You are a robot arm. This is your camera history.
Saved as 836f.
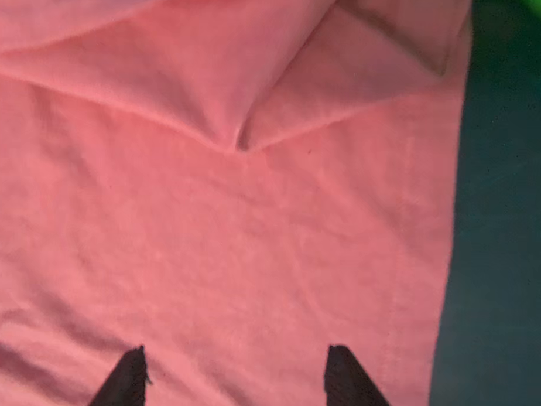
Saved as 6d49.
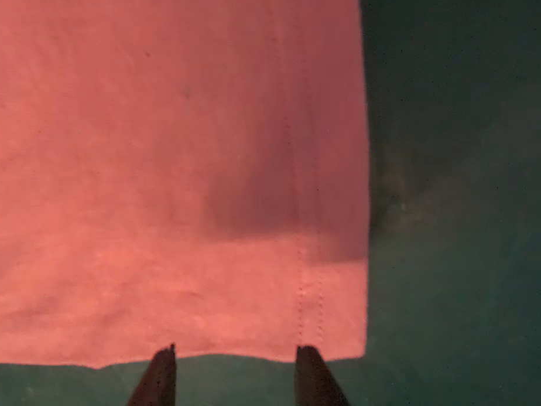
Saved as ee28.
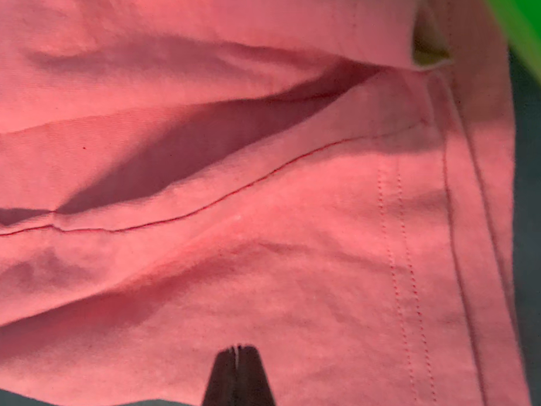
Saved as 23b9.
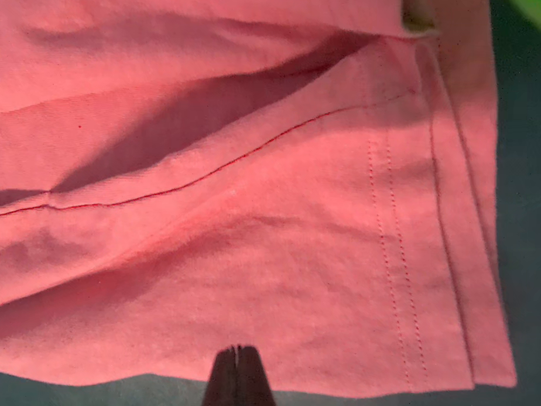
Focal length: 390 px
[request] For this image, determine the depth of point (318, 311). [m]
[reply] 0.170 metres from the camera.
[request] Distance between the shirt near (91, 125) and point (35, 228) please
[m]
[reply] I'd say 0.059 metres.
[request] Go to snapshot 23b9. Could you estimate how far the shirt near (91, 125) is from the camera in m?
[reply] 0.159 metres, roughly.
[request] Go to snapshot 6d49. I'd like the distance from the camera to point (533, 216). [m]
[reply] Approximately 0.120 metres.
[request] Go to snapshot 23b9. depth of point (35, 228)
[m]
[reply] The depth is 0.179 metres.
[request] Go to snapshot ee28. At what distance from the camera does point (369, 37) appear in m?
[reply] 0.114 metres or so.
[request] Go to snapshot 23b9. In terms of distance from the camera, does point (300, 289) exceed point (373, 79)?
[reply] yes
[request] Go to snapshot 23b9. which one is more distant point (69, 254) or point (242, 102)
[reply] Point (69, 254) is deeper.
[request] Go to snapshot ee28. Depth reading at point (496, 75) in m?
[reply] Roughly 0.124 metres from the viewpoint.
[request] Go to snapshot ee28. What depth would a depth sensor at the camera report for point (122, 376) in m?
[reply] The depth is 0.182 metres.
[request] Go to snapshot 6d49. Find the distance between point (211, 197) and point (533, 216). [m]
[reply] 0.091 metres or so.
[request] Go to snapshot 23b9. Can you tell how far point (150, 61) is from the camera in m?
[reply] Roughly 0.142 metres from the viewpoint.
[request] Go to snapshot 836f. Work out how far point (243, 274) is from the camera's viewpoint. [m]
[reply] 0.194 metres, roughly.
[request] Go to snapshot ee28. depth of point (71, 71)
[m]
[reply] I'd say 0.143 metres.
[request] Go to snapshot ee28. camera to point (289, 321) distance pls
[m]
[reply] It's about 0.164 metres away.
